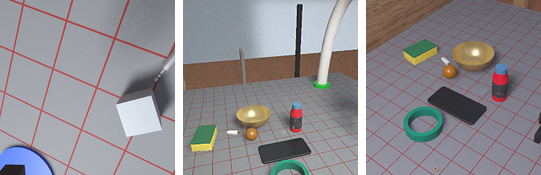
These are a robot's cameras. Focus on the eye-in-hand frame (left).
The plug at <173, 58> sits 167 millimeters from the camera.
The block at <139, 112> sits 163 millimeters from the camera.
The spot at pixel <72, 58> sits 204 millimeters from the camera.
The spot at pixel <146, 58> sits 181 millimeters from the camera.
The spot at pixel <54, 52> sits 209 millimeters from the camera.
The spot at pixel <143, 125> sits 164 millimeters from the camera.
